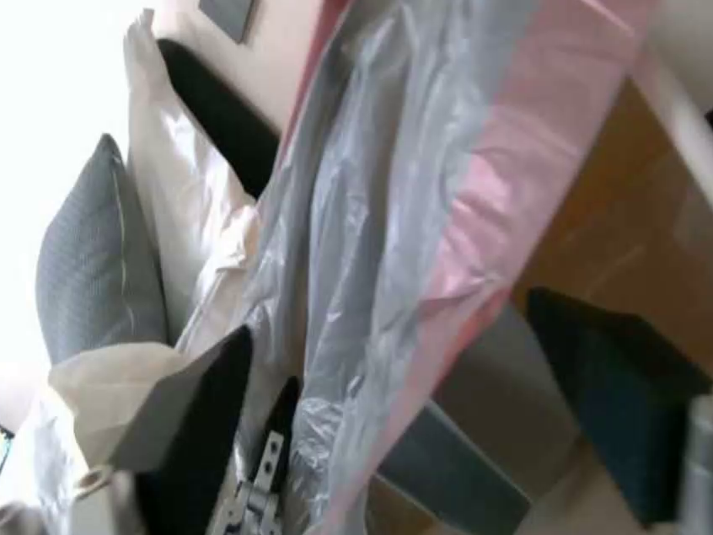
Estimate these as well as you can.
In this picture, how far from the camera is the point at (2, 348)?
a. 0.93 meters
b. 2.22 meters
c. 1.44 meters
c. 1.44 meters
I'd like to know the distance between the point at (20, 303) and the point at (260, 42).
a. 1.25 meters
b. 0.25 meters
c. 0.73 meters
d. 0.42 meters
a. 1.25 meters
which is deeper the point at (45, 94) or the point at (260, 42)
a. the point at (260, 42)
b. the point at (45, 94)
b. the point at (45, 94)
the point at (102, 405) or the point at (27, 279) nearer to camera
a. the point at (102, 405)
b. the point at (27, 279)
a. the point at (102, 405)
